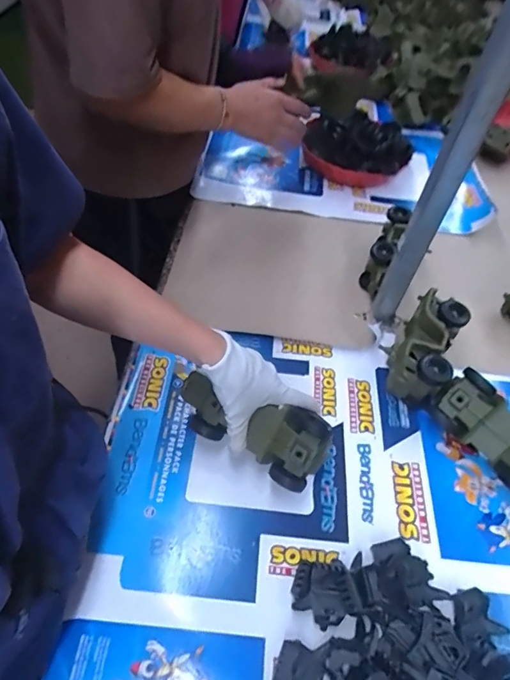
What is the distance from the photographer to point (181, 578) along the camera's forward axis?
469mm

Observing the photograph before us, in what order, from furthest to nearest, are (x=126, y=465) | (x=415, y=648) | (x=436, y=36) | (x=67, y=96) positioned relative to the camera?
(x=436, y=36)
(x=67, y=96)
(x=126, y=465)
(x=415, y=648)

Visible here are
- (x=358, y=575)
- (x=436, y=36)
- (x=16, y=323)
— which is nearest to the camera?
(x=16, y=323)

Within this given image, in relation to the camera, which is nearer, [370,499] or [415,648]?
[415,648]

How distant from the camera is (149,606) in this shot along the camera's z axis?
0.448 meters

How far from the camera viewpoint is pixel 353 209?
885 mm

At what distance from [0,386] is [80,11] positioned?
1.434ft

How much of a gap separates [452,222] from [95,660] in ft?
2.952

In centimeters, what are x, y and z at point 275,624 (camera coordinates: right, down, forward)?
(2.1, 29.0, 44.5)

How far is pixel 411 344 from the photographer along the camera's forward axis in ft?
1.911

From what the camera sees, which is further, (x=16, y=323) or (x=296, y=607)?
(x=296, y=607)

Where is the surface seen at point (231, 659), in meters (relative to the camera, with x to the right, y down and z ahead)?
(-0.023, 0.312, 0.427)

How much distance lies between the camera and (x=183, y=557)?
48.1cm

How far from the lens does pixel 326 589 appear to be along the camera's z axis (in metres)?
0.445

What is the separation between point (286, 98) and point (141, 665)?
30.85 inches

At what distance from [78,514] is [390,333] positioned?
510 mm

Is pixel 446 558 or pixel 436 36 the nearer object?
pixel 446 558

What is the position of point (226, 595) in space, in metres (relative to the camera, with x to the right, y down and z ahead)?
(-0.030, 0.270, 0.461)

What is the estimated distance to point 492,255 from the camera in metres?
0.801

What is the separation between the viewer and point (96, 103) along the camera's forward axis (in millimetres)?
555

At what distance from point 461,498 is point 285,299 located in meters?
0.417

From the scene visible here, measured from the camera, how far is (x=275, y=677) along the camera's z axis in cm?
41.3

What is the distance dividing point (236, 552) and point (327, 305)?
0.424 metres
